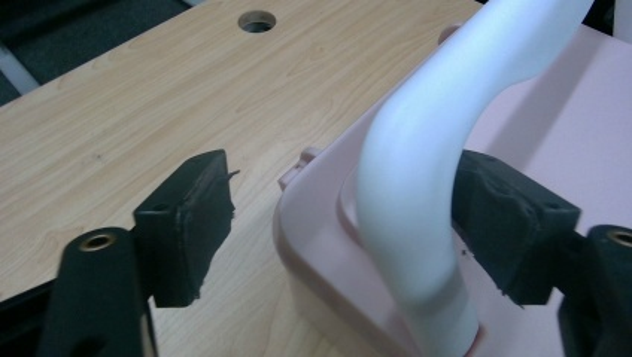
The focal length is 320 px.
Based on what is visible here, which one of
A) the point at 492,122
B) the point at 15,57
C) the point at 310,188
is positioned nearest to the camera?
the point at 310,188

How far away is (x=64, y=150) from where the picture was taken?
0.31 meters

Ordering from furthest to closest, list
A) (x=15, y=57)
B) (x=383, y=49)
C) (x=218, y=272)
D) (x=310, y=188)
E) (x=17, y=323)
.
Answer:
(x=15, y=57) > (x=383, y=49) > (x=218, y=272) > (x=310, y=188) > (x=17, y=323)

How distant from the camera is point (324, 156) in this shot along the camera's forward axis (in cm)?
16.0

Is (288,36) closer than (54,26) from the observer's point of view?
Yes

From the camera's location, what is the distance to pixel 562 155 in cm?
17.0

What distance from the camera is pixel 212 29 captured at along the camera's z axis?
41.0 centimetres

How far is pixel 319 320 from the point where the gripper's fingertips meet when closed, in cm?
13.5

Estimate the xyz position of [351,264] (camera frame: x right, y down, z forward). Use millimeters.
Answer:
(14, 35, 134)

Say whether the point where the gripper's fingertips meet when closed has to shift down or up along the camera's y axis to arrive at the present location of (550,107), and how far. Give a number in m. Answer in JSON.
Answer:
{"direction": "up", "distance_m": 0.036}

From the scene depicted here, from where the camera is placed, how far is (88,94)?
0.34m

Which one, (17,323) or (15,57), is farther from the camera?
(15,57)

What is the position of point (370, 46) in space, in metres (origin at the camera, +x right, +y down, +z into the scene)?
(0.067, -0.164, 0.399)

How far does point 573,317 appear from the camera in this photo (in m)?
0.07

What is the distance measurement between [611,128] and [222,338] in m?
0.28

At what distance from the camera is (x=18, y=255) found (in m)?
0.26

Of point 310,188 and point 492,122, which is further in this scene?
point 492,122

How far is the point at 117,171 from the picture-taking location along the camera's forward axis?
29.7 centimetres

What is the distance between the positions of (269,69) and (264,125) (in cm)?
8.6

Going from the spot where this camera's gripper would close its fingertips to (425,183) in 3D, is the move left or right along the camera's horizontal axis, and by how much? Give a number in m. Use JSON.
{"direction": "right", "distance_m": 0.022}

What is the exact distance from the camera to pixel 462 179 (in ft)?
0.31

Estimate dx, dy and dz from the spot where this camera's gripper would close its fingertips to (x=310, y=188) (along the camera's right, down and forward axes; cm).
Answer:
(-0.7, 0.9, 4.4)

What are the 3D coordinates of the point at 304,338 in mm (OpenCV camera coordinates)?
(-8, 114, 231)

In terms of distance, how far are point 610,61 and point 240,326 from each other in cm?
30.3

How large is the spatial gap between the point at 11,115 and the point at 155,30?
0.18 m

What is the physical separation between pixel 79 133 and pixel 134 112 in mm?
54

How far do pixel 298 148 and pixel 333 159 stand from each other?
0.527 ft
